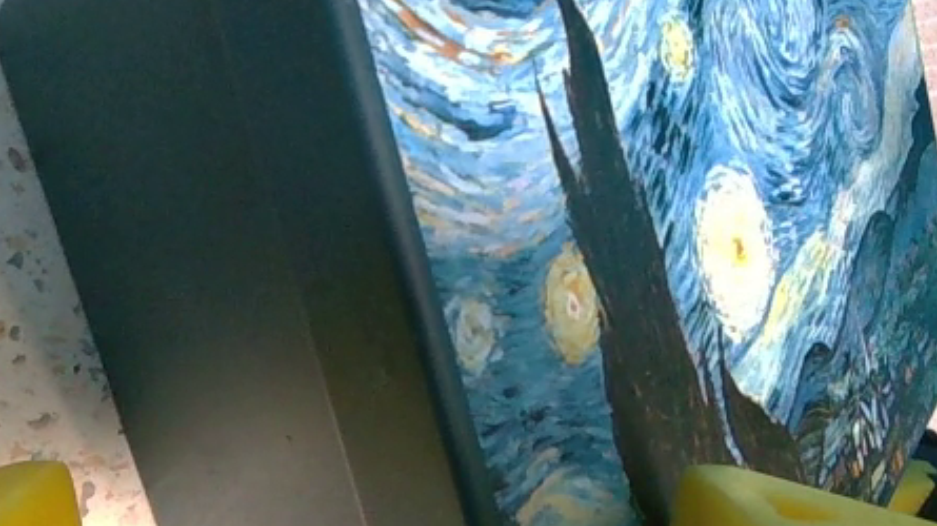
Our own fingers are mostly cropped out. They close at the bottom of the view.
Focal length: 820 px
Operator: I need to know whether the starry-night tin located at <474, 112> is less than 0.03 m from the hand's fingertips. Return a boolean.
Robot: False
